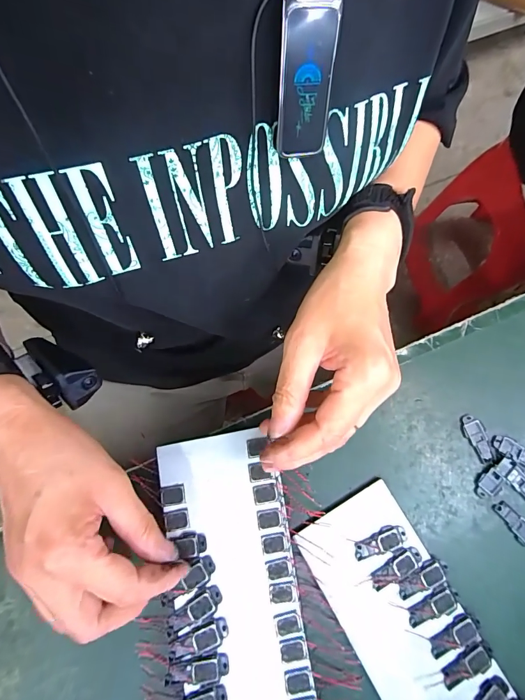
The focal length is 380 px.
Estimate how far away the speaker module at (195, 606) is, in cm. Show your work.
Opposite edges: (173, 629), (221, 593)
Real size ≈ 3.9 cm
Apparent size = √((221 − 173)² + (629 − 593)²) = 60 px
Depth = focal length × real size ÷ apparent size = 380 × 3.9 ÷ 60 = 24.7 cm
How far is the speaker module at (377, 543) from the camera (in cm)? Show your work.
Opposite edges: (355, 556), (404, 529)
Real size ≈ 4.1 cm
Apparent size = √((404 − 355)² + (556 − 529)²) = 56 px
Depth = focal length × real size ÷ apparent size = 380 × 4.1 ÷ 56 = 27.8 cm
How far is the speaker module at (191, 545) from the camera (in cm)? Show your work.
Opposite edges: (177, 551), (206, 540)
Real size ≈ 2.1 cm
Apparent size = √((206 − 177)² + (551 − 540)²) = 31 px
Depth = focal length × real size ÷ apparent size = 380 × 2.1 ÷ 31 = 25.7 cm
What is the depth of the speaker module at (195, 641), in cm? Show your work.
Opposite edges: (169, 657), (228, 627)
Real size ≈ 4.2 cm
Apparent size = √((228 − 169)² + (657 − 627)²) = 66 px
Depth = focal length × real size ÷ apparent size = 380 × 4.2 ÷ 66 = 24.2 cm
